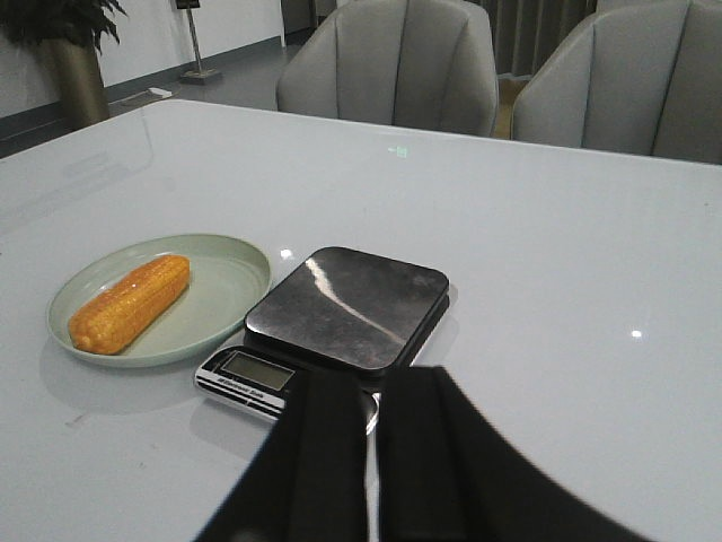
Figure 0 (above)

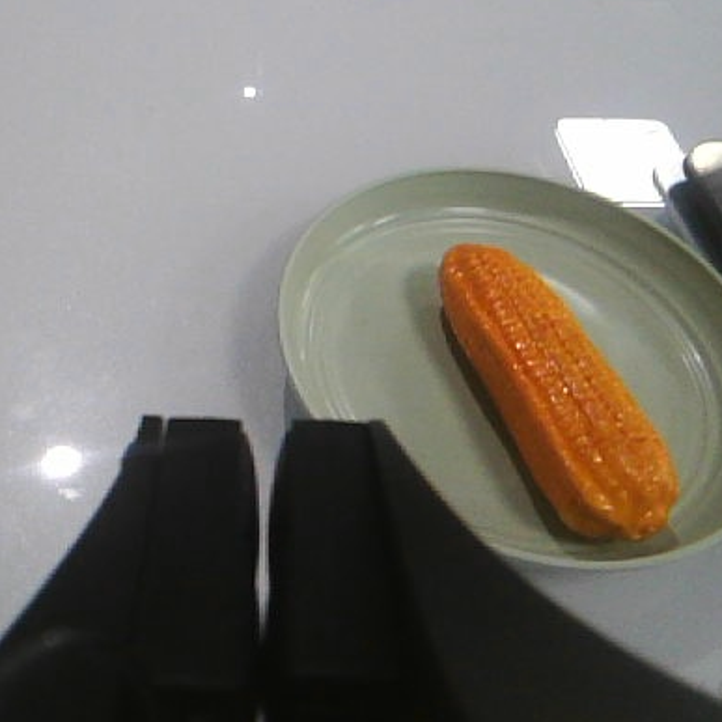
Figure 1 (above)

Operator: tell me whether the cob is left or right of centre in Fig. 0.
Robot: Left.
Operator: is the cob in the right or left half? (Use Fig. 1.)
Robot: Right.
